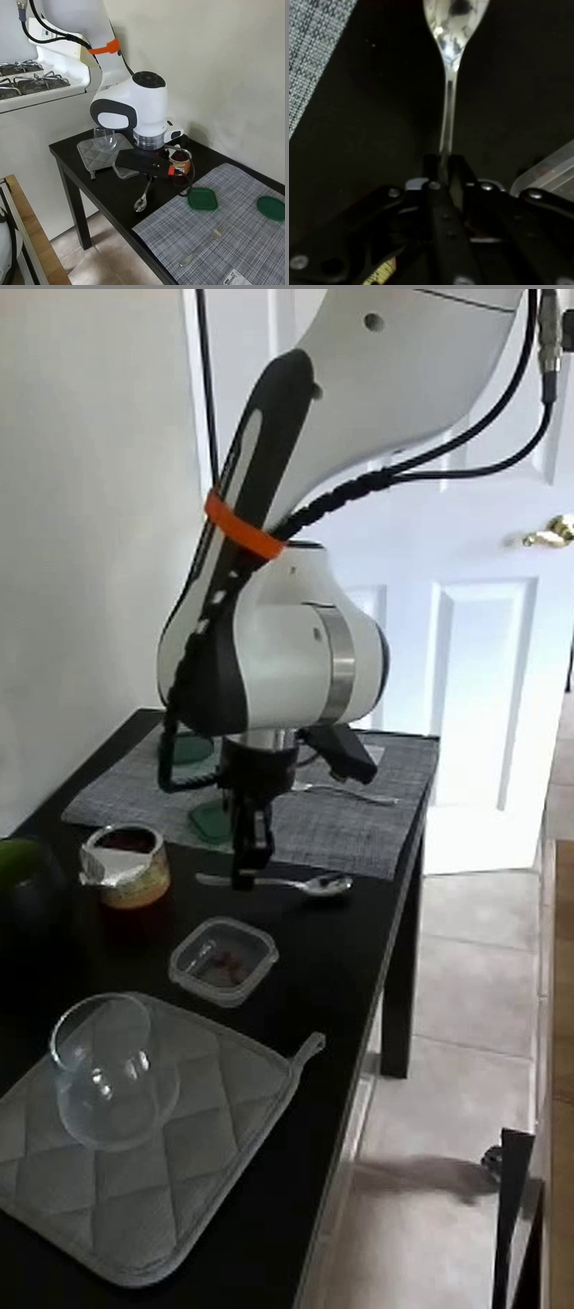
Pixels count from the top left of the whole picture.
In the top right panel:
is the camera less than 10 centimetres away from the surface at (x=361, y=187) Nope.
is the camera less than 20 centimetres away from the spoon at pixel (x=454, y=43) Yep.
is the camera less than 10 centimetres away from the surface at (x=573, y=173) Nope.
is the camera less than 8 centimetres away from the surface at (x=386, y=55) Nope.
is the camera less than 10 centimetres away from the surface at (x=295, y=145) Nope.
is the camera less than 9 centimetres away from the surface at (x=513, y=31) Nope.
